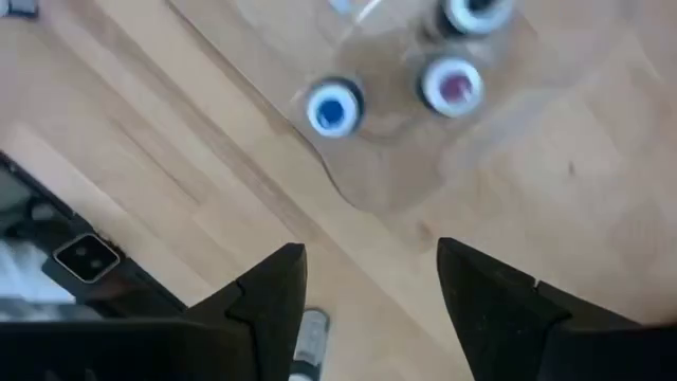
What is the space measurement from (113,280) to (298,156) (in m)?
0.228

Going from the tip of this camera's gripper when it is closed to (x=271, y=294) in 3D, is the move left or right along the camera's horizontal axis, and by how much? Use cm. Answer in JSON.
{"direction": "left", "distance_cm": 2.4}

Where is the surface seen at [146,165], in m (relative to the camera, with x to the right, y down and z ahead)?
(-0.176, -0.025, 0.309)

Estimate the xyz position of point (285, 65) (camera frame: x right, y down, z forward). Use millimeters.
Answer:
(-43, -99, 264)

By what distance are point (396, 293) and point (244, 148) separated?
0.651 feet

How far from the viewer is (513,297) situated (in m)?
0.067

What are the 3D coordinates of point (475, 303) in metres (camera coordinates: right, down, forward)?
(0.033, 0.026, 0.082)

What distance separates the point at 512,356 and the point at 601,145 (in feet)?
0.875

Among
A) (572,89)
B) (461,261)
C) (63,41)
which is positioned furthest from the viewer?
(63,41)

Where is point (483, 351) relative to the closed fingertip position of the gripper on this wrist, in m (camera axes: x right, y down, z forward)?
(0.023, 0.018, -0.030)

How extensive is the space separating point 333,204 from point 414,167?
0.254ft

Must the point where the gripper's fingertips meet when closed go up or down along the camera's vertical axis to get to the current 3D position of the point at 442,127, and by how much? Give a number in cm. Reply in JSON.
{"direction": "up", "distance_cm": 7.1}

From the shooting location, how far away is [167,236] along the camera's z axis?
337mm

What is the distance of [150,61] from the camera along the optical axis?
0.895 ft

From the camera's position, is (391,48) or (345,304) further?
(345,304)

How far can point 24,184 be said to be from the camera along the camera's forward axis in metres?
0.329

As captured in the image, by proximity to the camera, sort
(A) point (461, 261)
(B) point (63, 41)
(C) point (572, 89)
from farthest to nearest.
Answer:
(B) point (63, 41)
(C) point (572, 89)
(A) point (461, 261)

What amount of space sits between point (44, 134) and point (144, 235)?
4.88 inches

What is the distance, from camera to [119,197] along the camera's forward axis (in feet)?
1.068

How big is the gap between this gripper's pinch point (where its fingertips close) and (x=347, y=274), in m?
0.232

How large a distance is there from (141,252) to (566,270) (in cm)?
41.1

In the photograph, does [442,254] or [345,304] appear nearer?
[442,254]

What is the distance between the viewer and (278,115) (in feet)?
0.919

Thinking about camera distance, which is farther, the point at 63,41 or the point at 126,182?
the point at 126,182

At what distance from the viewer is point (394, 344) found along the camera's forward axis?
360 mm

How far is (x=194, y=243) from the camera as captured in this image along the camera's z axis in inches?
13.28

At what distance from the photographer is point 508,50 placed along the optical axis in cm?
24.4
